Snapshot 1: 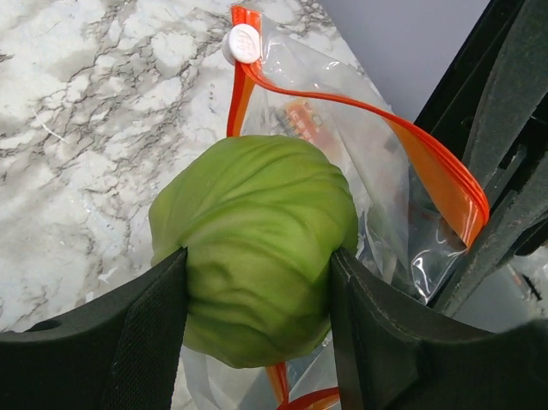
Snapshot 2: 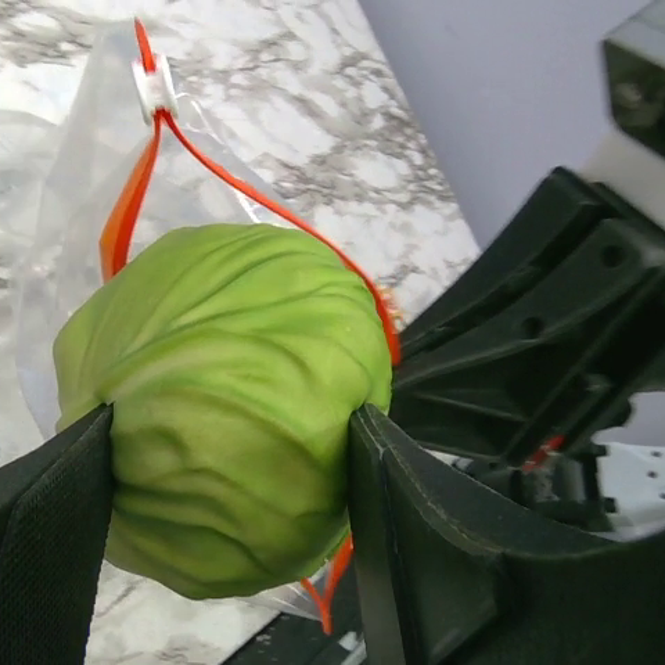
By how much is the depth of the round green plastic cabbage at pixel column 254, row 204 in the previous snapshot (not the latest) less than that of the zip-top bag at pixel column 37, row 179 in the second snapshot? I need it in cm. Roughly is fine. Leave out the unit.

32

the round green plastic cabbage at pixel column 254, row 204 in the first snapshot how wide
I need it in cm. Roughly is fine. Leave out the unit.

8

